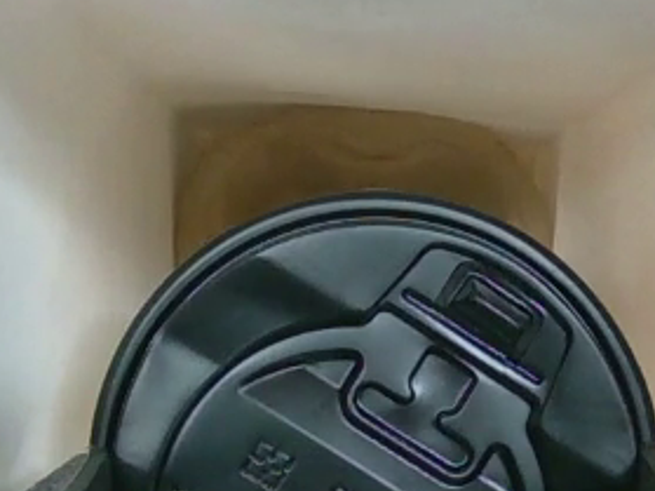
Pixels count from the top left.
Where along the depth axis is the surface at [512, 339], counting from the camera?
Its depth is about 14.5cm.
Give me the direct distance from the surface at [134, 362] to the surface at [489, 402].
5.2cm
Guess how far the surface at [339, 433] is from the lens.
Approximately 14.6cm.
